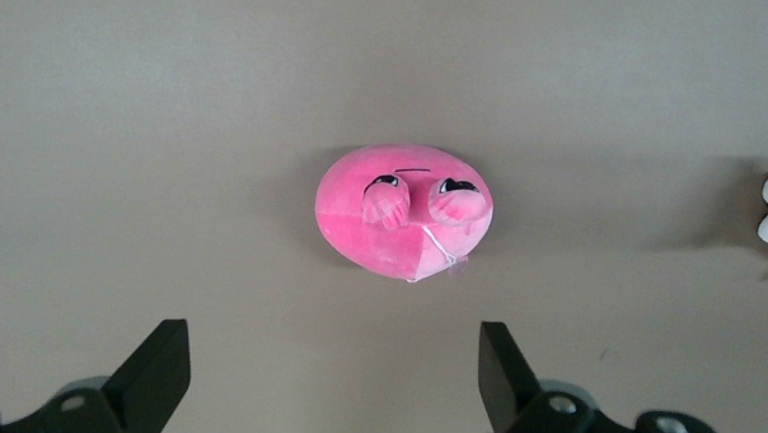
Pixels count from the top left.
Which way must you shift to be aligned with the pink toy located at (403, 214): left or right? Reply in plain English.
From the hand's current position, the pink toy located at (403, 214) is to the right.
Project the fingertip-to-pink toy located at (403, 214) vector onto the approach axis: how long is it? Reply in plain English.
Along the tool axis, the pink toy located at (403, 214) sits beyond the tool tip by 285 mm.
